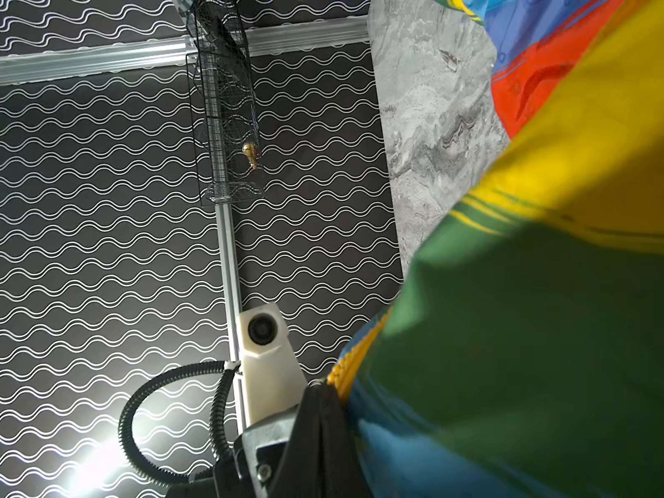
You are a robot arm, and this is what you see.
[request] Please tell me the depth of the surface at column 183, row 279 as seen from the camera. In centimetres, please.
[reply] 63.2 centimetres
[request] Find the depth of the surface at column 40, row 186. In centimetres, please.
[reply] 61.6 centimetres
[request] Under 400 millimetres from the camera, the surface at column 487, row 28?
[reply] Yes
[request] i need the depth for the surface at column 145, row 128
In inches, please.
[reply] 25.5 inches
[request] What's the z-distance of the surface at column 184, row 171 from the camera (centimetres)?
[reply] 64.7 centimetres
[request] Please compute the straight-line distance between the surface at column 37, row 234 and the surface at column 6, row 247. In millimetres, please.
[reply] 73 millimetres
